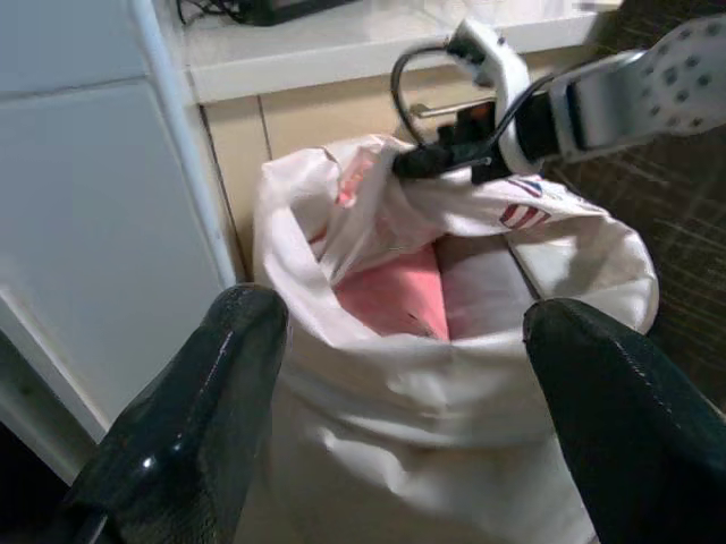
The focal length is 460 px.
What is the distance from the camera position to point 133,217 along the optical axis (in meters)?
0.225

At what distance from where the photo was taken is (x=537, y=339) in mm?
99

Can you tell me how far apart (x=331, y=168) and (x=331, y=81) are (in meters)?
0.168

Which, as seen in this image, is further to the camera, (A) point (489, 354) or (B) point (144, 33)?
(A) point (489, 354)

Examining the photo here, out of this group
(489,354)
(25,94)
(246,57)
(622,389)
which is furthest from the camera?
(246,57)

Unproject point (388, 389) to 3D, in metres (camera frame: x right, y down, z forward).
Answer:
(0.011, 0.061, 0.241)

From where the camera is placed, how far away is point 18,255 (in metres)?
0.211

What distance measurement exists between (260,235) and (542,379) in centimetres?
22.5

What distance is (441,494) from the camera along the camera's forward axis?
9.72 inches

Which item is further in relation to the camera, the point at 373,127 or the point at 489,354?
the point at 373,127

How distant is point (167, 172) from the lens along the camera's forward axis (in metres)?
0.221

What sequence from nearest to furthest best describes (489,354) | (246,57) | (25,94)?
(25,94) < (489,354) < (246,57)

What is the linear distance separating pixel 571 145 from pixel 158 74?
230 mm

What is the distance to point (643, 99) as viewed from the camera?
0.251m

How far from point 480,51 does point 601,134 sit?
102 mm

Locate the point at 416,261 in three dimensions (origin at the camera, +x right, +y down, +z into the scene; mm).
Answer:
(43, -9, 404)

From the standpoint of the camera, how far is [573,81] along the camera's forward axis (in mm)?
270

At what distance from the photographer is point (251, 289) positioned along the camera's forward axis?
0.092 meters

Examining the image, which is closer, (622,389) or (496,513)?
(622,389)

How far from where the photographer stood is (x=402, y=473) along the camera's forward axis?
24.7 centimetres

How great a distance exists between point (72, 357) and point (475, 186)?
11.50 inches

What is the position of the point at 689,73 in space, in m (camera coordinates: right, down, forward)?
(0.163, -0.101, 0.233)

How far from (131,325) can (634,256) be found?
32.9 centimetres
